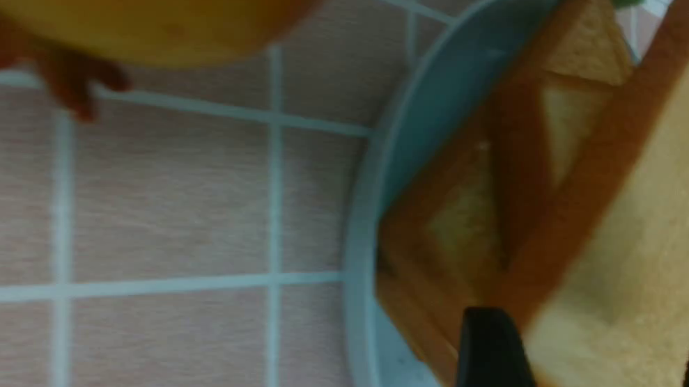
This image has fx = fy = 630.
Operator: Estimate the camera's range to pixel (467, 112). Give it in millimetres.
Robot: I'd say 185 mm.
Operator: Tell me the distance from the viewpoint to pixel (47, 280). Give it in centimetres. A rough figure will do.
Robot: It's roughly 12 cm from the lens.
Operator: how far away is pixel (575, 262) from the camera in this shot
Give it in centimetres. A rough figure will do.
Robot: Estimated at 13 cm.
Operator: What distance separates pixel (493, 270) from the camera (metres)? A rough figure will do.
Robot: I'd estimate 0.15 m.
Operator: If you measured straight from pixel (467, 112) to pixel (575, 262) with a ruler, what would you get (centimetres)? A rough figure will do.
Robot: Roughly 7 cm.
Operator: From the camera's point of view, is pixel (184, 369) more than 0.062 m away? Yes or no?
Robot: yes
